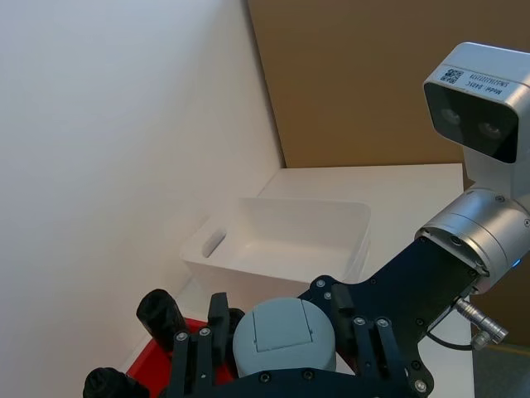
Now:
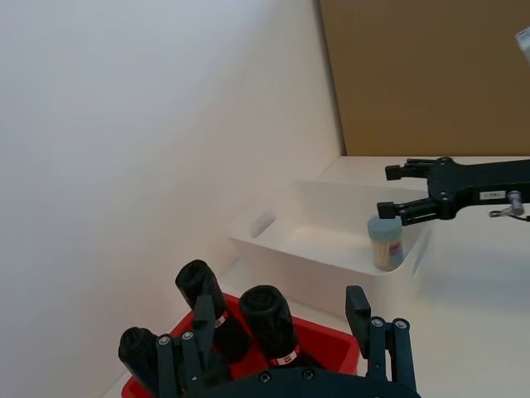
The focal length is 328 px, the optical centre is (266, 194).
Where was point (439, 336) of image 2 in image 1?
hidden
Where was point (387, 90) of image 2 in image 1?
[320, 107]
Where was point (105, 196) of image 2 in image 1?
[50, 232]
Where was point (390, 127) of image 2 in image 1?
[324, 140]
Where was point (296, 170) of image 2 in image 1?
[241, 185]
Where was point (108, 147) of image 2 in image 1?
[50, 180]
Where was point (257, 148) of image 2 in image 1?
[202, 168]
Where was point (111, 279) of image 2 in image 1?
[60, 318]
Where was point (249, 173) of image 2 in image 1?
[196, 193]
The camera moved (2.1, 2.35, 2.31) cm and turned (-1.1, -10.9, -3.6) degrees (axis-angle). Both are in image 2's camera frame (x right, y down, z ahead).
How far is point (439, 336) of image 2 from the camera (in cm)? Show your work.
Same point in image 1: hidden, so can't triangulate
Depth ≈ 42.0 cm
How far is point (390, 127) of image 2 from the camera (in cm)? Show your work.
Same point in image 1: (324, 140)
Lens distortion: small
With the camera's turn undone = (324, 140) rotated by (1.1, 10.9, 3.6) degrees = (395, 136)
Disparity in y = 136 - 127 = 9 px, too small to triangulate
Depth ≈ 85.6 cm
